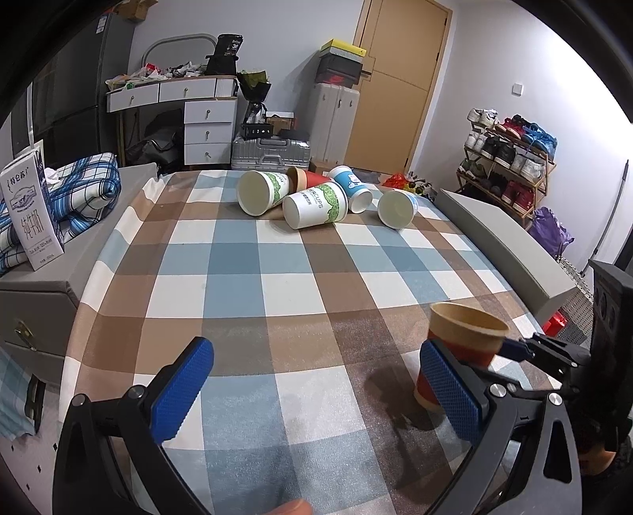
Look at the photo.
Comparing the point at (232, 78) and the grey ledge seen at (503, 242), the more distant object is the point at (232, 78).
The direct distance between the grey ledge seen at (503, 242) and the point at (326, 77) works out to 1570 millimetres.
The distance between the lens and the point at (257, 143) is 1224 millimetres.
The image puts the point at (197, 330) at a depth of 201 millimetres.
A string stretched from the point at (385, 152) to the point at (467, 113) would measure 921 millimetres.
Relative to the point at (467, 113), the point at (385, 152) is further back by 645 millimetres.
